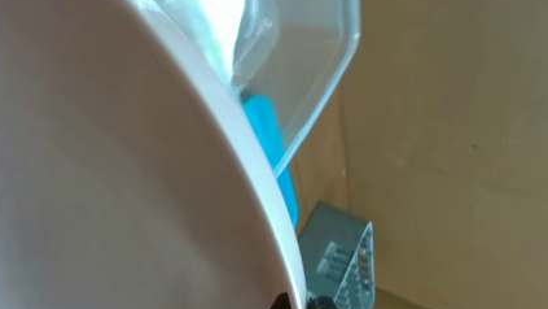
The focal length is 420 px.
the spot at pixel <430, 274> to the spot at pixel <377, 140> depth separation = 262 millimetres
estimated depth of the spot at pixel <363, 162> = 808 millimetres
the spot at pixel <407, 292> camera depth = 1146 millimetres
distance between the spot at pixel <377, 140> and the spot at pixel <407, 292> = 609 millimetres
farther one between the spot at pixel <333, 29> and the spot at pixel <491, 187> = The spot at pixel <491, 187>
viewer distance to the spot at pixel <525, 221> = 687 millimetres
